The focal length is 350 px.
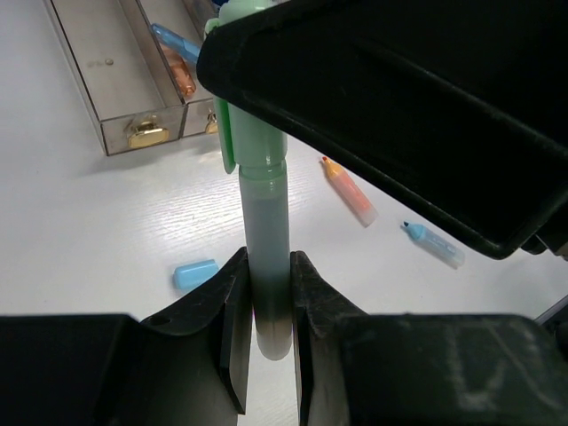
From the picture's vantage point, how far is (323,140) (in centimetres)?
7.7

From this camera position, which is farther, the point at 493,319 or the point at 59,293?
the point at 59,293

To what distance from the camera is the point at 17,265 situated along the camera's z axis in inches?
11.64

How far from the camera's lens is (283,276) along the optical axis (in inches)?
4.26

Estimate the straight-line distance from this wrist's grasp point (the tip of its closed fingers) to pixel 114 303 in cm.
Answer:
23.1

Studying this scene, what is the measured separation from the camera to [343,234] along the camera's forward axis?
16.83 inches

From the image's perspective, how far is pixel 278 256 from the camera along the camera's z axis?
11.0 cm

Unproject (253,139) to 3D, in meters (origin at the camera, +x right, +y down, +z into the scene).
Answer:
(-0.008, -0.020, 0.089)

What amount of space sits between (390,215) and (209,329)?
431 millimetres

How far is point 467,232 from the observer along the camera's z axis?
0.242 feet

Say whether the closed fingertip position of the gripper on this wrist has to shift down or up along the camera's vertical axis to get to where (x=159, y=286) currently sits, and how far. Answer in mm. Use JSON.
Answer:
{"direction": "down", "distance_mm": 49}

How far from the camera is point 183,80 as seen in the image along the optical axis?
39.8cm

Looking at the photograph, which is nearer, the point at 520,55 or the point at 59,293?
the point at 520,55

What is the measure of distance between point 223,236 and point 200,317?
29.8 cm

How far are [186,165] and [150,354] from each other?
0.36 metres

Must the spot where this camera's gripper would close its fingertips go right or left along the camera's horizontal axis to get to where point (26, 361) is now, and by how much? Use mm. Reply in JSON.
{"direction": "left", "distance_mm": 19}

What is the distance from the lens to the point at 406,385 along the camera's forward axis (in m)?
0.03

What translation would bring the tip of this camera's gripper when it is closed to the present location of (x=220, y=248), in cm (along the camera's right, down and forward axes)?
(-6.3, 1.5, 21.7)

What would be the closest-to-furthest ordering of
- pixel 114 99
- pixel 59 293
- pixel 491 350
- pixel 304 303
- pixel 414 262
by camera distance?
pixel 491 350
pixel 304 303
pixel 59 293
pixel 114 99
pixel 414 262

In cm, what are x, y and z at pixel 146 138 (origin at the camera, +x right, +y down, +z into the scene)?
(-13.7, -7.8, 33.9)

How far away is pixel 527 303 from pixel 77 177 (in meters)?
0.61

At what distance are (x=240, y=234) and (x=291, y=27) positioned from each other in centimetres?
31.9

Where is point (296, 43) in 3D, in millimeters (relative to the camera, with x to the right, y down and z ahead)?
(2, -35, 70)

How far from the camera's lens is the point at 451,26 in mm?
66

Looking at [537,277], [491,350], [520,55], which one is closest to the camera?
[491,350]

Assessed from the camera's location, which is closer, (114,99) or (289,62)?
(289,62)

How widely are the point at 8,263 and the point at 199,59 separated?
12.52 inches
